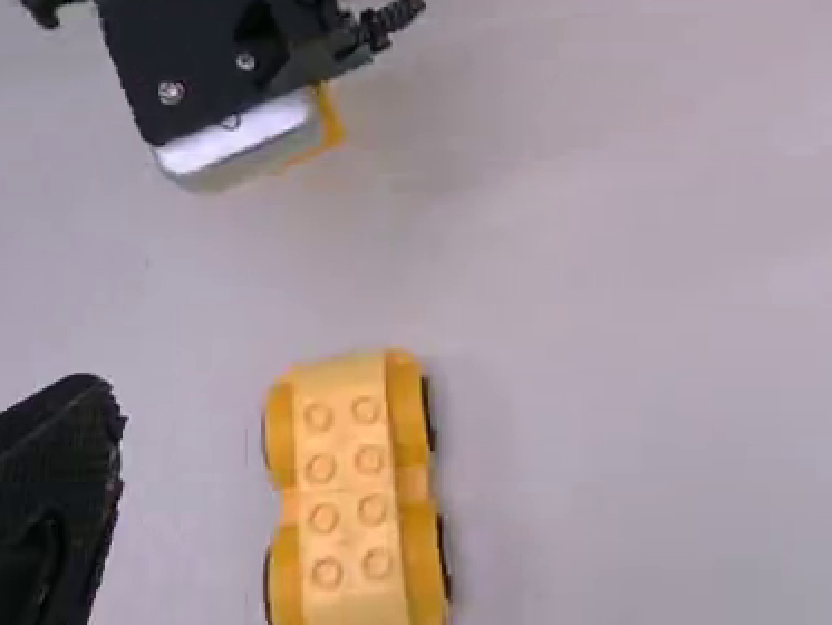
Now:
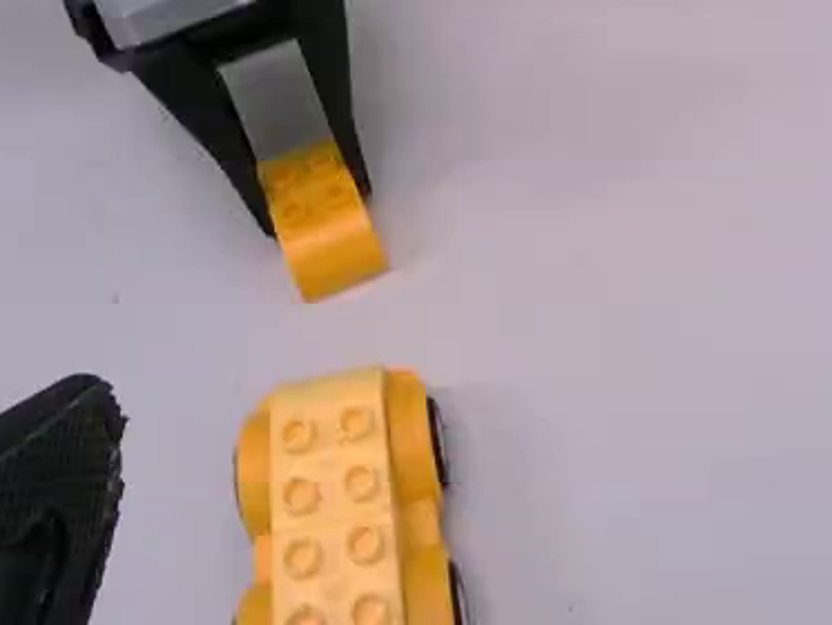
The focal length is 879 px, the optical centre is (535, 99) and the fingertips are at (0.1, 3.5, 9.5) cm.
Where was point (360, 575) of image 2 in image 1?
[368, 533]
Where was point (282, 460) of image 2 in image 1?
[304, 436]
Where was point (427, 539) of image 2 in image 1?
[419, 497]
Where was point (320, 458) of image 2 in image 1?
[335, 437]
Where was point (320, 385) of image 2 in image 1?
[333, 371]
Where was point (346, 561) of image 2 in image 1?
[357, 522]
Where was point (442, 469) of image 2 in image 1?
[431, 434]
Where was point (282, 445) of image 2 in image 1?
[304, 423]
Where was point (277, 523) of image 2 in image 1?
[302, 487]
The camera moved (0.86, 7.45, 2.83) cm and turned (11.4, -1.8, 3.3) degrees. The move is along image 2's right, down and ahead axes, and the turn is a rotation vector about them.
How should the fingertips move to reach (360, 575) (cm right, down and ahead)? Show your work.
In image 1: (368, 533)
Lens distortion: small
Without the rotation = (368, 533) rotated by (-11.4, 1.8, -3.3) degrees = (410, 784)
Parallax in y = 784 - 575 = 209 px
Pixels from centre = 784 - 99 = 685 px
Depth = (focal length · move down - pixels from centre · move ahead) / parallax = (879 · 7.45 - 685 · 2.83) / 209 = (6548.55 - 1938.55) / 209 = 4610 / 209 = 22.1 cm
Right of the camera ≈ -4.5 cm
Down from the camera ≈ 12.1 cm
From the fingertips = (right, down, depth) - fingertips = (-4.5, 12.1, 22.1) - (0.1, 3.5, 9.5) = (-4.6, 8.6, 12.6) cm
Is that point where the fingertips would close? no
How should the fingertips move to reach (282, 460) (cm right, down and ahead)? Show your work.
In image 1: (304, 436)
Lens distortion: small
Without the rotation = (304, 436) rotated by (-11.4, 1.8, -3.3) degrees = (337, 666)
Parallax in y = 666 - 460 = 206 px
Pixels from centre = 666 - 99 = 567 px
Depth = (focal length · move down - pixels from centre · move ahead) / parallax = (879 · 7.45 - 567 · 2.83) / 206 = (6548.55 - 1604.61) / 206 = 4943.94 / 206 = 24.0 cm
Right of the camera ≈ -7.0 cm
Down from the camera ≈ 10.0 cm
From the fingertips = (right, down, depth) - fingertips = (-7.0, 10.0, 24.0) - (0.1, 3.5, 9.5) = (-7.1, 6.5, 14.5) cm
Is that point where the fingertips would close? no
